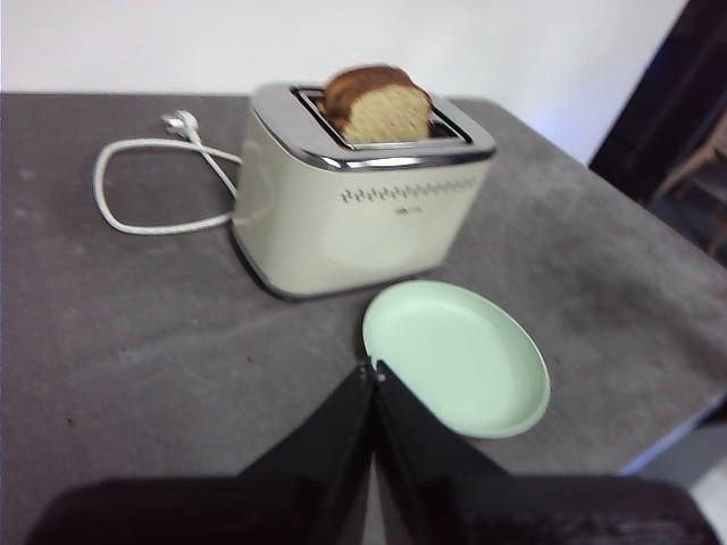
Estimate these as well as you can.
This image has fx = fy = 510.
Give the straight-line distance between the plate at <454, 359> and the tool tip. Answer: 43.0 centimetres.
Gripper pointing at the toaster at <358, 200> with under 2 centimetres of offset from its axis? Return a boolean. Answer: False
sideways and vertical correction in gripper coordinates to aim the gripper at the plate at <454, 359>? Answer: Right 8.6 centimetres / down 20.2 centimetres.
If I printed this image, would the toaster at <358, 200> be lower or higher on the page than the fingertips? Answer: Higher.
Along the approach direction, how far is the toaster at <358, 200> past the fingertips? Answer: 35.4 centimetres.
